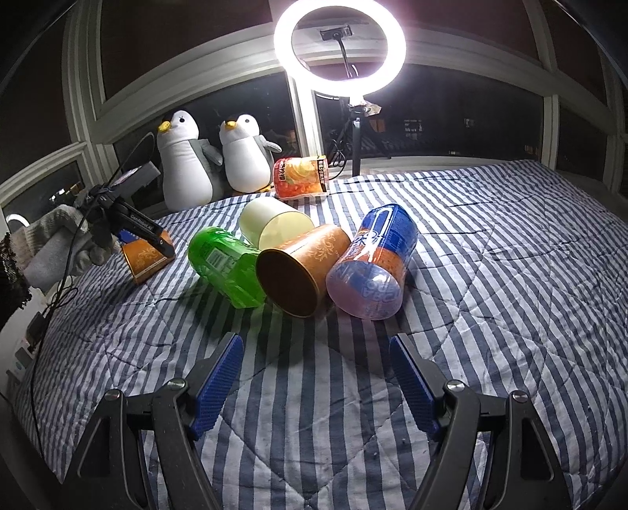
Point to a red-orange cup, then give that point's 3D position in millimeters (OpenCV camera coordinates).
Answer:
(314,255), at (-1, -14, 209)

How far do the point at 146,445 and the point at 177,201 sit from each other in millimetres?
576

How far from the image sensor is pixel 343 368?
18.1 centimetres

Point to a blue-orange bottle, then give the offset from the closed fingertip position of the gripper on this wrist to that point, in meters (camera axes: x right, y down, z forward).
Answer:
[373, 263], offset (0.043, -0.043, 0.052)

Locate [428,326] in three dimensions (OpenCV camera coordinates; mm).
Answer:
(101, 49, 196)

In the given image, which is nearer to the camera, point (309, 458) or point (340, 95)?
point (309, 458)

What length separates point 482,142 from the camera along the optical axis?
55.7 centimetres

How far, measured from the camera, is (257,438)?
5.54 inches

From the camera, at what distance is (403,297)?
228mm

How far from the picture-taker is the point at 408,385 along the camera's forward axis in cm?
8.8

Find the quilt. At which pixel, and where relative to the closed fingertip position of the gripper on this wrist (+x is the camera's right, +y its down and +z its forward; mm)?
[491, 275], offset (202, -33, 97)

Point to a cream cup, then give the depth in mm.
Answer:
[275, 226], 257 mm

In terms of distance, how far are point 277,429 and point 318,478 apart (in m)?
0.047

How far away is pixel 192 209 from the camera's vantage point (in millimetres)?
536

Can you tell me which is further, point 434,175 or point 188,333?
point 434,175

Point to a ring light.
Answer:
(340, 43)

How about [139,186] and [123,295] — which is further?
[123,295]

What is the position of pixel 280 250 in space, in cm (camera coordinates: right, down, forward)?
(-2.9, -1.7, 19.8)

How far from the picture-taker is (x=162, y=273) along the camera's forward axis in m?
0.342

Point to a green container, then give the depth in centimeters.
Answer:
(226, 265), 22.2 centimeters

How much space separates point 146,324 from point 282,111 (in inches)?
23.59

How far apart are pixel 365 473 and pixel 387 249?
0.173 m

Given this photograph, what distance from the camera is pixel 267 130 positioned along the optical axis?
0.579m
